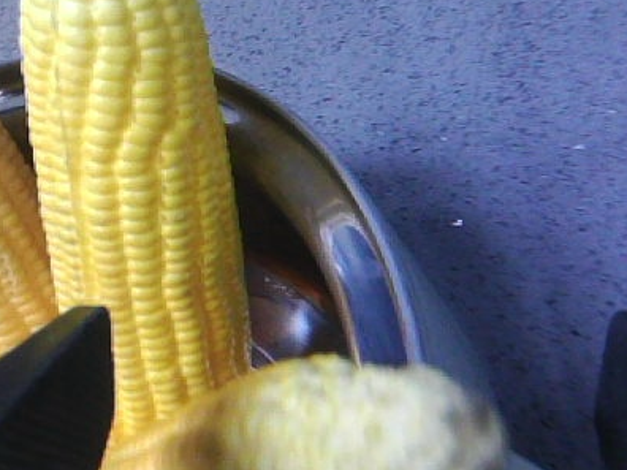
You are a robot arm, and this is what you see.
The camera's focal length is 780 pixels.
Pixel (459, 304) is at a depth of 12.4 in.
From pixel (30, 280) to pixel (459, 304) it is 6.4 in.
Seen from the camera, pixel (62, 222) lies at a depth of 8.0 in.
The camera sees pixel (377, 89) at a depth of 14.9 in.
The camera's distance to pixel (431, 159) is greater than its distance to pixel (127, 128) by 6.6 in.
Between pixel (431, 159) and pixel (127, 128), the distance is 7.6 in.
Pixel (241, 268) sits 8.8 in from the camera.
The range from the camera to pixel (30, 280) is 9.4 in.
